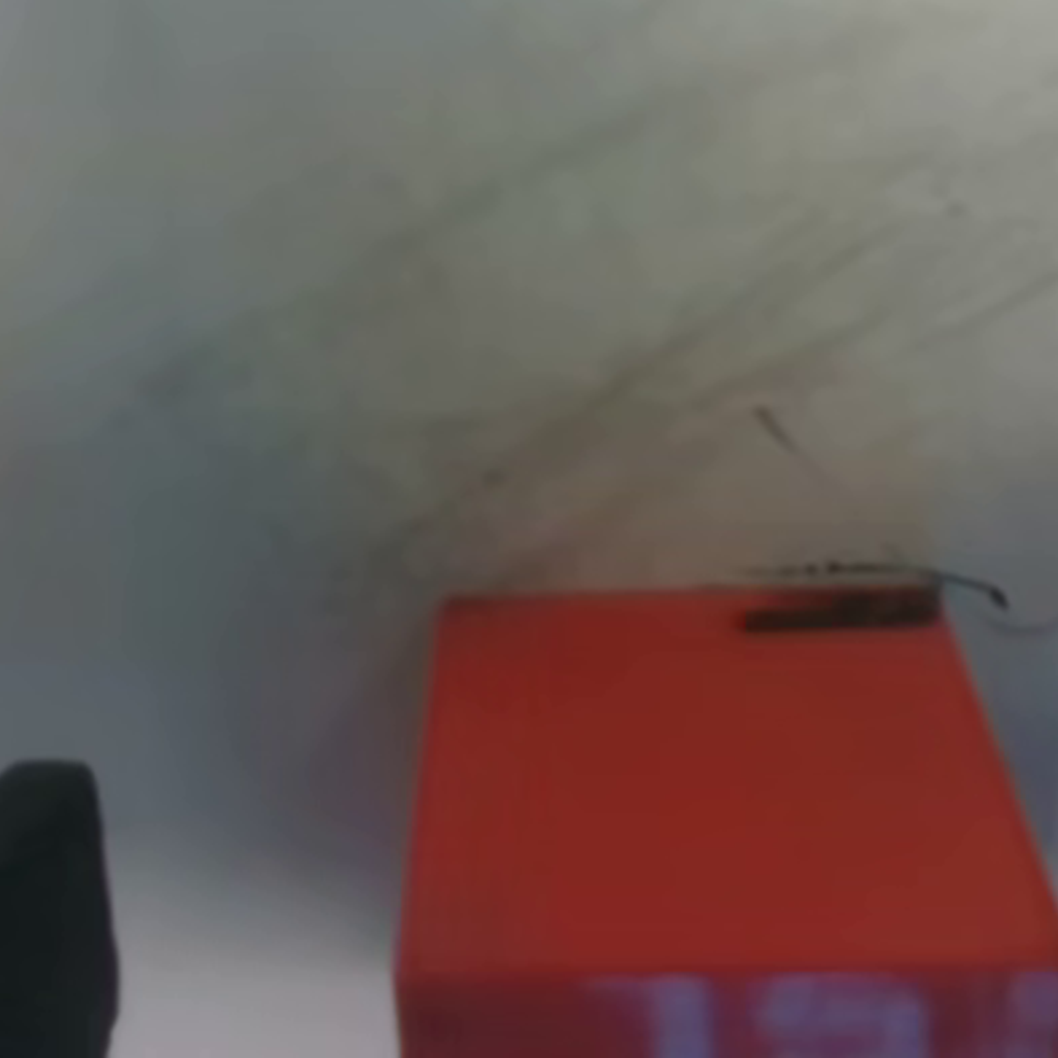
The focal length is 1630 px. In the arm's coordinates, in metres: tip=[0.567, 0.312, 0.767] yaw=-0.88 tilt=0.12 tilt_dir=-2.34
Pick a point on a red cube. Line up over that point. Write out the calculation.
Red cube: pixel (720, 830)
Where the gripper would land: (625, 698)
Gap right in the image ≈ 0.005 m
Gap up in the image ≈ 0.011 m (as if seen from straight overhead; perspective puts the point's pixel below the landing spot)
Image right, in the arm's axes = (cos(yaw), sin(yaw)) = (cos(-0.88), sin(-0.88)) = (0.637, -0.771)
Image up, in the arm's axes = (-sin(yaw), cos(yaw)) = (0.771, 0.637)
Move = gap right × image right + gap up × image up = 0.005 × (0.637, -0.771) + 0.011 × (0.771, 0.637) = (0.012, 0.003) m
New position = tip + move = (0.567, 0.312) + (0.012, 0.003) = (0.579, 0.315) m
Distance to move = √(0.012² + 0.003²) = 0.012 m
Already lined up (within 0.02 m)? 0.012 < 0.02, so yes
